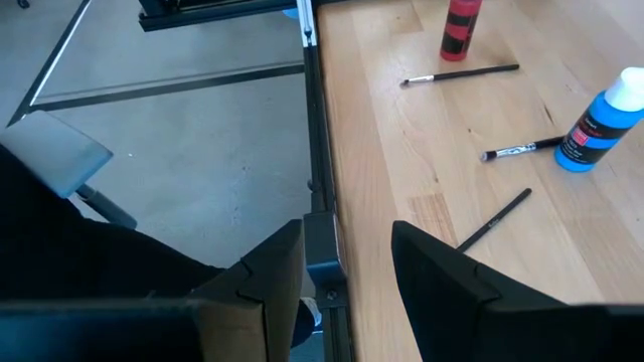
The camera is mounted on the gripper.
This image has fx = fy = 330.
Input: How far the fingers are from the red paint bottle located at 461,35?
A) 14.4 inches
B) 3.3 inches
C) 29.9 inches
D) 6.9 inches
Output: A) 14.4 inches
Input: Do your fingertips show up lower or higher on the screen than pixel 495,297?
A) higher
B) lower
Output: A) higher
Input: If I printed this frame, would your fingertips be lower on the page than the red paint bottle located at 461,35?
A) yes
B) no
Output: A) yes
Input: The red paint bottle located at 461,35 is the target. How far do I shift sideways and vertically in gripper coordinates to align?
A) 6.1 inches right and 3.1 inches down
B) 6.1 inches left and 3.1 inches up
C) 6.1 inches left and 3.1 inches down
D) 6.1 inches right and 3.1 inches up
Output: D) 6.1 inches right and 3.1 inches up
